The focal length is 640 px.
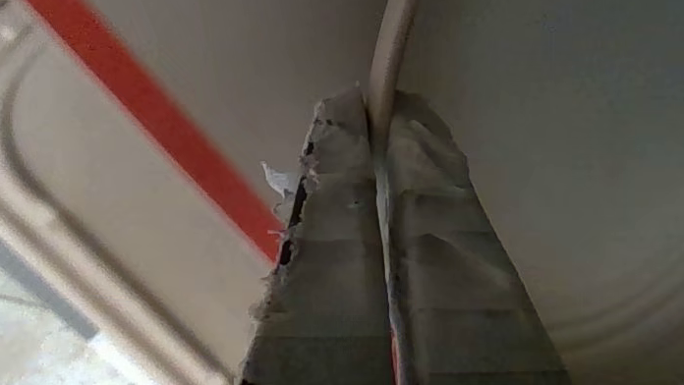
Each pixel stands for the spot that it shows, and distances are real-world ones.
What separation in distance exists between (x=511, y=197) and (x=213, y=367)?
0.477ft

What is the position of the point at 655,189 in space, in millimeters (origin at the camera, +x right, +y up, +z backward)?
(111, 1, -232)

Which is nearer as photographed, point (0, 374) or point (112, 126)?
point (112, 126)

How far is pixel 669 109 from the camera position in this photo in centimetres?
22.5

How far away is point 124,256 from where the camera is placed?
0.249m

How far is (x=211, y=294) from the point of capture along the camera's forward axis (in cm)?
26.7

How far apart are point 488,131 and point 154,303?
0.149m

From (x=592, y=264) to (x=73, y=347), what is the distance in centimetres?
57.5

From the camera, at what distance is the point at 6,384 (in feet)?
2.040

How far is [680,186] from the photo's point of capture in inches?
9.22

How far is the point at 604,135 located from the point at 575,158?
0.046 feet

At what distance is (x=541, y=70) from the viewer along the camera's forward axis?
0.198m

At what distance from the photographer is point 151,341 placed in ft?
0.838

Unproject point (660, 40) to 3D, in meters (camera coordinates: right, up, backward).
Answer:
(0.106, 0.051, -0.214)

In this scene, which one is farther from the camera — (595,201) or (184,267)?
(184,267)

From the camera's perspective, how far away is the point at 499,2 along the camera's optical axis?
0.181m

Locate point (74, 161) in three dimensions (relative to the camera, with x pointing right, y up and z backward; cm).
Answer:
(-10.0, 1.1, -23.3)

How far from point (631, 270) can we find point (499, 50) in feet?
0.322

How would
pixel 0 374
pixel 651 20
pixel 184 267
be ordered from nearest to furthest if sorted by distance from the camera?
pixel 651 20
pixel 184 267
pixel 0 374

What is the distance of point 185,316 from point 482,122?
0.485 ft

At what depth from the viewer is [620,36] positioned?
0.207 metres

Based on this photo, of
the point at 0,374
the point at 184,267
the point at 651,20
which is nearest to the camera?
the point at 651,20

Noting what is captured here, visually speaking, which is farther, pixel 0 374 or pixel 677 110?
pixel 0 374
